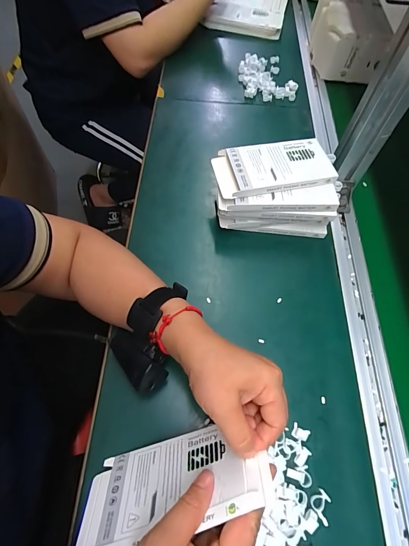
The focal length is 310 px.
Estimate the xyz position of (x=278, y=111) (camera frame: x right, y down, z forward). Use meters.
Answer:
(0.139, -0.302, 0.565)

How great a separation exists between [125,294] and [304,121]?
0.454 metres

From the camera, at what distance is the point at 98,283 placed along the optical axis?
1.099 feet

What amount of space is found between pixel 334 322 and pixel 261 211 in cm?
17.0

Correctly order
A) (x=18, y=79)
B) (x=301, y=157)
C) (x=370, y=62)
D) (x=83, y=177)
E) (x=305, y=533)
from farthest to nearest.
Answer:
1. (x=18, y=79)
2. (x=83, y=177)
3. (x=370, y=62)
4. (x=301, y=157)
5. (x=305, y=533)

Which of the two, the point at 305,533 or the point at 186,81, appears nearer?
the point at 305,533

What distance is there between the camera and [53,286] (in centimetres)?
36.3

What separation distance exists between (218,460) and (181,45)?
77.5 centimetres

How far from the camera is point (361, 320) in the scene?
40.3 cm

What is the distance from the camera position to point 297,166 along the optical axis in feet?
1.313

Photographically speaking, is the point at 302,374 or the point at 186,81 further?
the point at 186,81

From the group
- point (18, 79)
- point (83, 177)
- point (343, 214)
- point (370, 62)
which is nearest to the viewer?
point (343, 214)

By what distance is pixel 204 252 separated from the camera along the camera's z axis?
0.432 meters

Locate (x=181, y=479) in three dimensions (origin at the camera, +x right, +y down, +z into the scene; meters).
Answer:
(-0.020, 0.180, 0.279)

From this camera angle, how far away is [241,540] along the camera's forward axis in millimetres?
216

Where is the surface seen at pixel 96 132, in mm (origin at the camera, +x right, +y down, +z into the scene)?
(-298, -389, 848)

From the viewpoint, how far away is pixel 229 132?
0.541 m

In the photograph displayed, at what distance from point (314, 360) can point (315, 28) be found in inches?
25.65

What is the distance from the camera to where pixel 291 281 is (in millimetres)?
419

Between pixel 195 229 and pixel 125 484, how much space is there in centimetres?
30.3

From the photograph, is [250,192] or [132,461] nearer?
[132,461]

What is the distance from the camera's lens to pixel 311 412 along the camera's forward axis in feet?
1.134

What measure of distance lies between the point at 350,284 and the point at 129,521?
362mm
